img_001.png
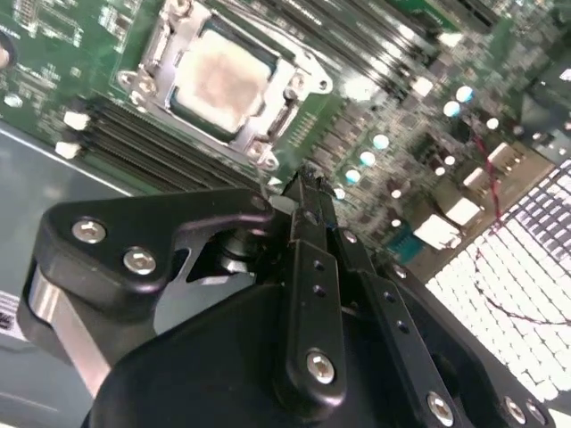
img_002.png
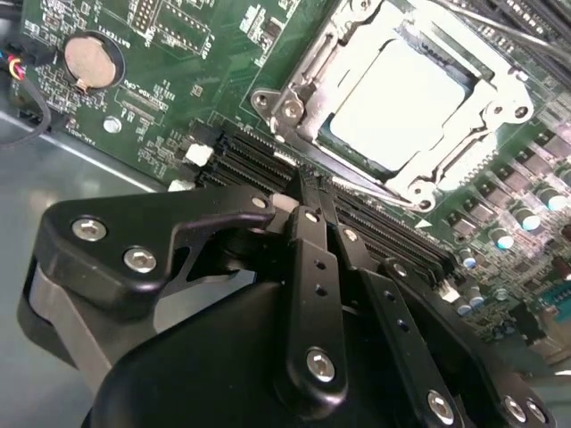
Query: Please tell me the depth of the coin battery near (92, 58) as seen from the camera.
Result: 0.139 meters.
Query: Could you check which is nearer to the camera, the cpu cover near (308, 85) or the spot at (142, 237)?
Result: The spot at (142, 237).
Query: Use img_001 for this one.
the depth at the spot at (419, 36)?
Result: 0.177 meters.
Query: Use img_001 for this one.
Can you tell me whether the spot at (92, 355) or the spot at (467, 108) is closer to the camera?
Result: The spot at (92, 355).
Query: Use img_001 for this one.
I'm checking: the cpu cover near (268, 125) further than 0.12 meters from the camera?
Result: Yes.
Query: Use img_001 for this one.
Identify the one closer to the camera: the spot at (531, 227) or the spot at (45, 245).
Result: The spot at (45, 245).
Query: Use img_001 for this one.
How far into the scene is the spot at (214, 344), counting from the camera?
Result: 0.065 meters.
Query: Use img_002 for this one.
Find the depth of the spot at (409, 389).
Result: 0.066 meters.
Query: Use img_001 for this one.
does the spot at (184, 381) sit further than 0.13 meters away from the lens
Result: No.
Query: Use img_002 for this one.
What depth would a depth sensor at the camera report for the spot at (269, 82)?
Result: 0.146 meters.
